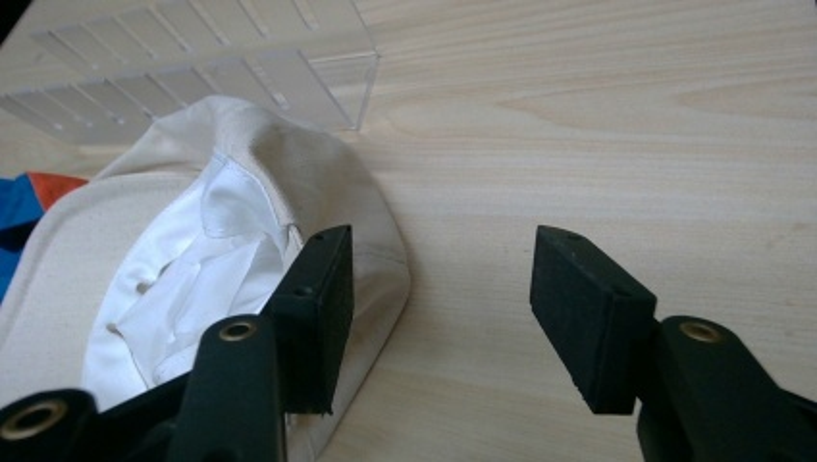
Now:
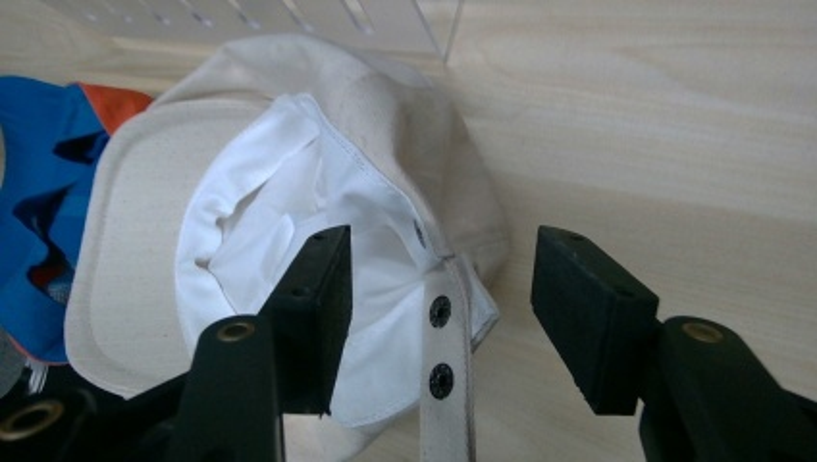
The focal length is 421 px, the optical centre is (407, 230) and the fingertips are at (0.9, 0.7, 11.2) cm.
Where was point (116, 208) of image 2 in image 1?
[39, 284]
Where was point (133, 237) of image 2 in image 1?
[51, 312]
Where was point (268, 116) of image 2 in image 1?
[197, 184]
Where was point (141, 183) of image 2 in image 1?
[69, 258]
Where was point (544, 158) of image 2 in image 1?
[444, 197]
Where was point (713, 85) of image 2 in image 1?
[577, 120]
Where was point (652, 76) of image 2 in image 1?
[528, 119]
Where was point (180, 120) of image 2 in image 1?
[114, 193]
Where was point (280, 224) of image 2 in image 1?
[189, 273]
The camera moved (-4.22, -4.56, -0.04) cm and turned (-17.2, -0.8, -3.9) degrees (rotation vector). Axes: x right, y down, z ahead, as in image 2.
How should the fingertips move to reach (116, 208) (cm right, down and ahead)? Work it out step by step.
Match in image 1: (39, 284)
Lens distortion: small
With the camera's turn undone = (39, 284) rotated by (17.2, 0.8, 3.9) degrees = (45, 131)
Shift in y = 131 - 208 = -77 px
Pixels from centre = 131 - 230 = -99 px
Depth = (focal length * move down - pixels from centre * move ahead) / shift = (421 * (-4.56) - (-99) * (-0.04)) / (-77) = (-1919.76 - 3.96) / (-77) = -1923.72 / (-77) = 25.0 cm
Right of the camera ~ -17.5 cm
Down from the camera ~ -1.3 cm
Offset = (right, down, depth) - fingertips = (-17.5, -1.3, 25.0) - (0.9, 0.7, 11.2) = (-18.4, -2.0, 13.8) cm
Between the fingers? no
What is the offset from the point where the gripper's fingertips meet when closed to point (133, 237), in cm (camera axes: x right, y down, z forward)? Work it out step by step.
Match in image 1: (51, 312)
Lens distortion: small
With the camera's turn undone = (51, 312) rotated by (17.2, 0.8, 3.9) degrees = (62, 160)
Shift in y = 160 - 237 = -77 px
Pixels from centre = 160 - 230 = -70 px
Depth = (focal length * move down - pixels from centre * move ahead) / shift = (421 * (-4.56) - (-70) * (-0.04)) / (-77) = (-1919.76 - 2.8) / (-77) = -1922.56 / (-77) = 25.0 cm
Right of the camera ~ -16.5 cm
Down from the camera ~ 0.4 cm
Offset = (right, down, depth) - fingertips = (-16.5, 0.4, 25.0) - (0.9, 0.7, 11.2) = (-17.4, -0.3, 13.8) cm
Between the fingers? no
